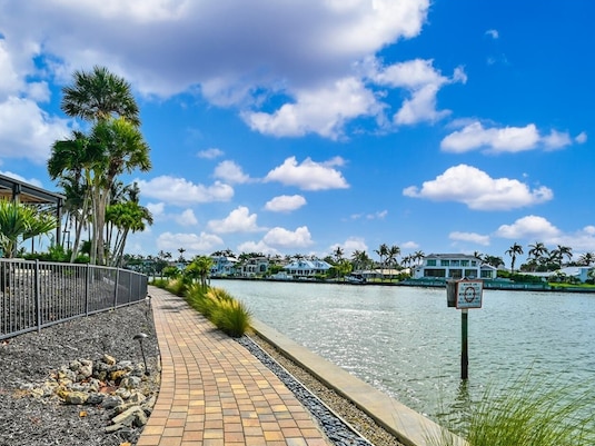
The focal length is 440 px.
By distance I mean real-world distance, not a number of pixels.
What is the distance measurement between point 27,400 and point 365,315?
55.8ft

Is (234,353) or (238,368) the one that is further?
(234,353)

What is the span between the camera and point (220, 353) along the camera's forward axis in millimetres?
7084

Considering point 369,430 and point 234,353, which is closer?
point 369,430

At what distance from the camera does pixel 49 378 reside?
4747mm

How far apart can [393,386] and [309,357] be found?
4.53 ft

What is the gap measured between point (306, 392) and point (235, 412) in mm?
1181

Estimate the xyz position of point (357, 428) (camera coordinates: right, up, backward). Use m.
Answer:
(0.55, -1.89, -4.01)

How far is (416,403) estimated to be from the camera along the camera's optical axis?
6.12 meters

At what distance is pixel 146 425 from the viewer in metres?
3.65

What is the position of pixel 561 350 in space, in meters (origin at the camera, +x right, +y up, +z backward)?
(7.09, -3.46, -12.09)

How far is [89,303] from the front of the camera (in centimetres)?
891

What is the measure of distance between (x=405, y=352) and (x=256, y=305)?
13699 mm

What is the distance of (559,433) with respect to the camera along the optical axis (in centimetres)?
269

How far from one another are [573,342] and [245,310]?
35.7 ft

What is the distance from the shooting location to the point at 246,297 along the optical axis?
30389mm

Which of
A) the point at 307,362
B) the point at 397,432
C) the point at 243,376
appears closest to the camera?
the point at 397,432

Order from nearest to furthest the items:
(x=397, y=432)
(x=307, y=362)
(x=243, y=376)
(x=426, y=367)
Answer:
(x=397, y=432), (x=243, y=376), (x=307, y=362), (x=426, y=367)

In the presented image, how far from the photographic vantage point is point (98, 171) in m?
17.5

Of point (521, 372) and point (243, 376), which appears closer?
point (243, 376)

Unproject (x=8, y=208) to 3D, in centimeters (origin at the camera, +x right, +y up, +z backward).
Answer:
(-513, 25, -748)

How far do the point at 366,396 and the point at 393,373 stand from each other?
10.5 ft

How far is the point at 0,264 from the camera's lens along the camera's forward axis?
5.77 metres
